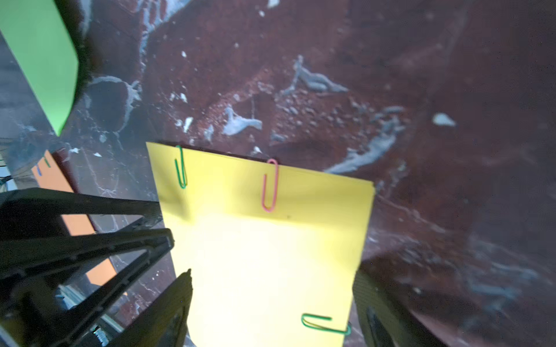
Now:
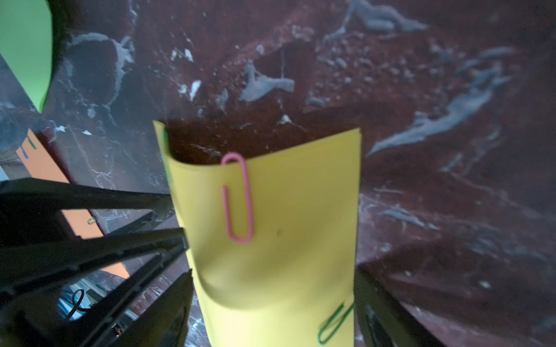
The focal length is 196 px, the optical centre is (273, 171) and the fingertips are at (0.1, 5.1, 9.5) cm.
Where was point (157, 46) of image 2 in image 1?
[160, 89]
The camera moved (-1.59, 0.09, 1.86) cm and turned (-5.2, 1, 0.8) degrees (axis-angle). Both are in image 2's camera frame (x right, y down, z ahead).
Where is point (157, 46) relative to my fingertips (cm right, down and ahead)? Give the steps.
Match in image 1: (160, 89)
Lens distortion: small
Without the rotation = (160, 89) rotated by (5.2, -1, -0.8) degrees = (149, 68)
Disparity in y = 68 - 46 = 22 px
Pixels from centre = 68 - 171 = -103 px
Depth = (focal length · move down - pixels from centre · move ahead) / disparity = (196 · 0.09 - (-103) · 1.86) / 22 = (17.64 - (-191.58)) / 22 = 209.22 / 22 = 9.5 cm
Right of the camera ≈ -5.6 cm
Down from the camera ≈ -5.7 cm
Offset = (right, down, depth) - fingertips = (-5.6, -5.7, 9.5) - (0.1, 5.1, 9.5) = (-5.7, -10.8, 0.0) cm
Between the fingers? no
